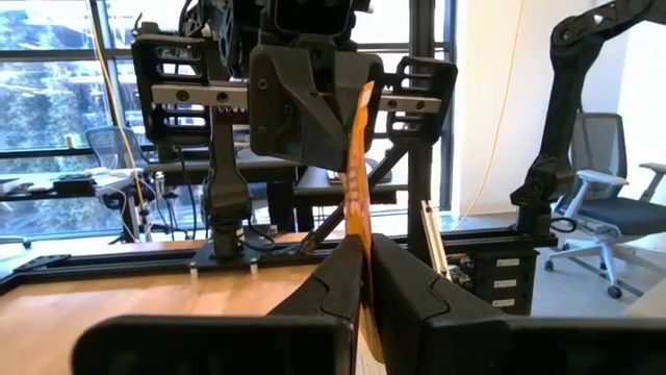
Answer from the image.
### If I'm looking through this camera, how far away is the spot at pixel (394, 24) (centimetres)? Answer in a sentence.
The spot at pixel (394, 24) is at a depth of 279.3 cm.

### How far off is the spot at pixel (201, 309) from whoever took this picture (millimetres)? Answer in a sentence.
The spot at pixel (201, 309) has a depth from the camera of 499 mm.

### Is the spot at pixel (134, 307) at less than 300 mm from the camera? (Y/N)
N

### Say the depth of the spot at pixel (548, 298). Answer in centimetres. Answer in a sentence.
The distance from the camera to the spot at pixel (548, 298) is 183.2 cm.

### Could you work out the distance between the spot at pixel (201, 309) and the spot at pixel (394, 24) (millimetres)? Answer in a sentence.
The Euclidean distance from the spot at pixel (201, 309) to the spot at pixel (394, 24) measures 2861 mm.

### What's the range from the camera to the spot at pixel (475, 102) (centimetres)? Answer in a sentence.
Measured from the camera, the spot at pixel (475, 102) is 280.8 cm away.

